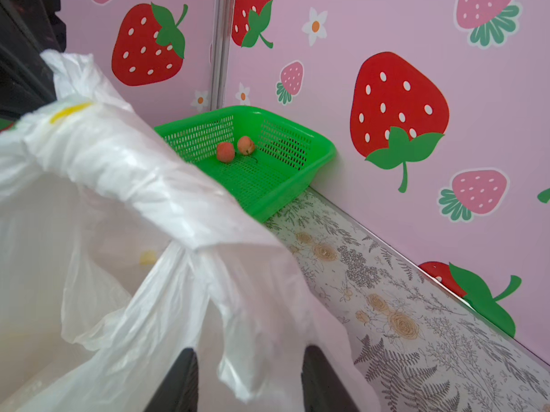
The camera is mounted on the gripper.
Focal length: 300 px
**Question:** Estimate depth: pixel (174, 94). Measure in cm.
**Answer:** Approx. 77.8 cm.

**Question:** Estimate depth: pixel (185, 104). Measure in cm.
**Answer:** Approx. 81.7 cm.

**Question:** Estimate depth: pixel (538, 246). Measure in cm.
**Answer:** Approx. 44.2 cm.

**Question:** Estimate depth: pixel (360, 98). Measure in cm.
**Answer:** Approx. 57.0 cm.

